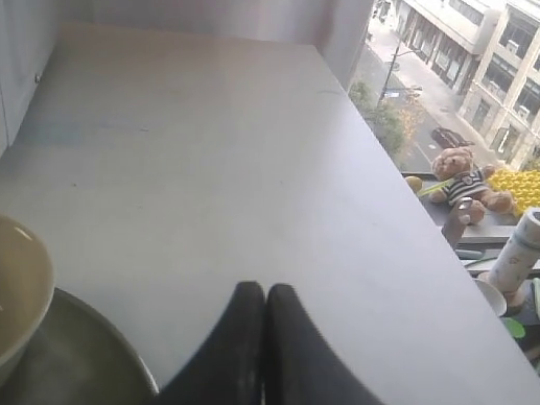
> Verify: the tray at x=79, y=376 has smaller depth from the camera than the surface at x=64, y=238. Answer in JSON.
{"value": true}
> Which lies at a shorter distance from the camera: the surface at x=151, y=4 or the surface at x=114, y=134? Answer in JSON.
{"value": "surface at x=114, y=134"}
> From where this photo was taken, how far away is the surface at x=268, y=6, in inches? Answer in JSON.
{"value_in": 30.3}
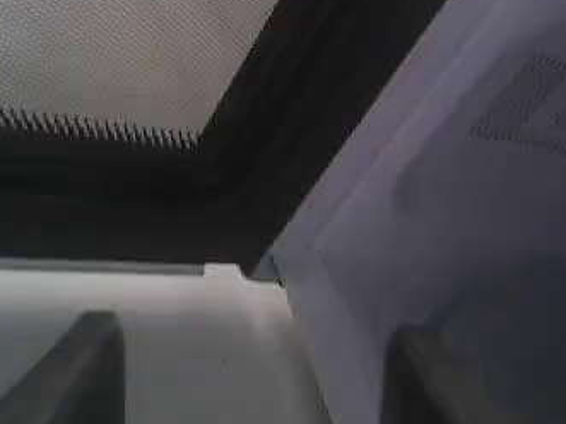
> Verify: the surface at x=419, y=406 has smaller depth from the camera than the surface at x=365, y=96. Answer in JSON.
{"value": true}
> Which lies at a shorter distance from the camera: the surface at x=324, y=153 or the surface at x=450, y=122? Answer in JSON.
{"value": "surface at x=450, y=122"}
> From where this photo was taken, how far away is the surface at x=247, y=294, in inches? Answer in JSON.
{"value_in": 16.0}
